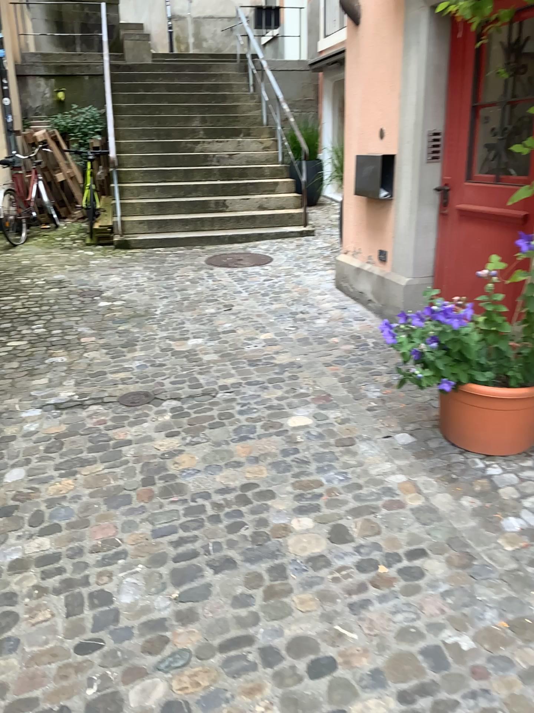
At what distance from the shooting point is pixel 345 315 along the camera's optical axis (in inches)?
172

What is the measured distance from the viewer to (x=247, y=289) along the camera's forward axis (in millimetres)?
4973

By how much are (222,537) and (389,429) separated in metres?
1.06

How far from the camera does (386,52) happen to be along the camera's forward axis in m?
3.93

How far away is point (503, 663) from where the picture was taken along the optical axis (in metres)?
1.70

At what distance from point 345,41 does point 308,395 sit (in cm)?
269

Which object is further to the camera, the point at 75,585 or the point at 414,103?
the point at 414,103

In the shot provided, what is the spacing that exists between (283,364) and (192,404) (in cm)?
68

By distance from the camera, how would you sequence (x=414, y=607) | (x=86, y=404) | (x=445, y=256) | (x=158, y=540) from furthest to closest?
(x=445, y=256) → (x=86, y=404) → (x=158, y=540) → (x=414, y=607)

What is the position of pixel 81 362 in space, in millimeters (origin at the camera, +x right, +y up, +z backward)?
(-1151, -83, -3678)

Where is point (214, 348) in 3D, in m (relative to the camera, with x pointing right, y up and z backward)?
(-0.34, 0.00, -3.84)

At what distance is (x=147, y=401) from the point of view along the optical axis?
319 centimetres

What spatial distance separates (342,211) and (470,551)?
10.2 feet

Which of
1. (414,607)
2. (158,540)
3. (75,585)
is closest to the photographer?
(414,607)

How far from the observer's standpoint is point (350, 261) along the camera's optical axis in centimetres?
468

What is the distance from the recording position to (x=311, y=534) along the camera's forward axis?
2.20 m

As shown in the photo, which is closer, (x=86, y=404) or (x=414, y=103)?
(x=86, y=404)

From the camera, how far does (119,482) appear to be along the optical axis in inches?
99.7

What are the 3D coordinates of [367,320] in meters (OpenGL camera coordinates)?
(0.73, 0.20, -4.27)

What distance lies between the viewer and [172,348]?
3850mm

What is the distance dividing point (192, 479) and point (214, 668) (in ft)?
3.04

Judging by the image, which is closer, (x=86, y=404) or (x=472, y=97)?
(x=86, y=404)

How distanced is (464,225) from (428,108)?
2.51 ft
